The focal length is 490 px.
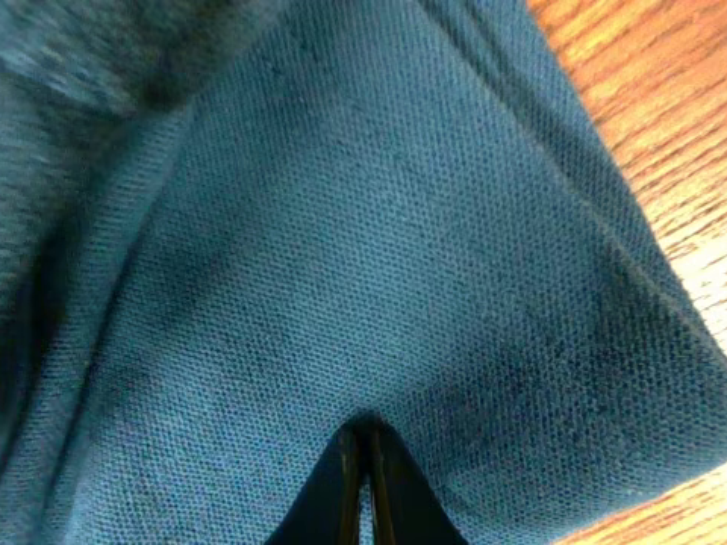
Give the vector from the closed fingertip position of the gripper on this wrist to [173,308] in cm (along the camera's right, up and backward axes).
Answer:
(-3.9, 2.8, -0.2)

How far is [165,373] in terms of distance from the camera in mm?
98

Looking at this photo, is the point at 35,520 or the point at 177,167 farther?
the point at 35,520

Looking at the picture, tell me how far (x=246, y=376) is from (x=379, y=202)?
42mm

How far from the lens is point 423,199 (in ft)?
0.283

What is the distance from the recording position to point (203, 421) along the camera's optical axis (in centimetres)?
9.8

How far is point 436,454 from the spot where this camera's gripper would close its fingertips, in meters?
0.012

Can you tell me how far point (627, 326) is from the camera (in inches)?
3.40

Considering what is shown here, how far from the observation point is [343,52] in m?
0.082

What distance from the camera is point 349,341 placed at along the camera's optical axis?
3.66 inches

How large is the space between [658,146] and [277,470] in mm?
94

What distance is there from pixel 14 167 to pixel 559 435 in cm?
11.2

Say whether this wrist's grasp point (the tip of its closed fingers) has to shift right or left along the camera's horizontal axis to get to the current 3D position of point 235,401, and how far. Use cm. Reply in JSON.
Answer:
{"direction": "left", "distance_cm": 2.7}

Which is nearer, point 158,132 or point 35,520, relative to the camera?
point 158,132

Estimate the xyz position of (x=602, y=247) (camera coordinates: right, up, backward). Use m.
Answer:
(0.042, 0.004, -0.085)

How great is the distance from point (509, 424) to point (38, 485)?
0.102 metres

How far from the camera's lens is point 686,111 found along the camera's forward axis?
0.083m

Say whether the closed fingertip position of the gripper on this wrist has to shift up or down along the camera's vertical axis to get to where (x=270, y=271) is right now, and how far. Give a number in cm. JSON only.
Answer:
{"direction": "up", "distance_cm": 3.5}

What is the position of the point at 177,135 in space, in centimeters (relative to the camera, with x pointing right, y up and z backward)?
(-3.4, 2.5, -9.0)

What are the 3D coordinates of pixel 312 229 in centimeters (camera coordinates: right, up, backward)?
(-0.9, 0.8, -9.0)

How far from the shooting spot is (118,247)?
0.314 ft

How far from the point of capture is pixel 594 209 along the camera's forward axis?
0.085m

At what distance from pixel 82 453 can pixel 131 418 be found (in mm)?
16

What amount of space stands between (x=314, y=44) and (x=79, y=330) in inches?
2.83

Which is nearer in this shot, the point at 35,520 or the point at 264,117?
the point at 264,117
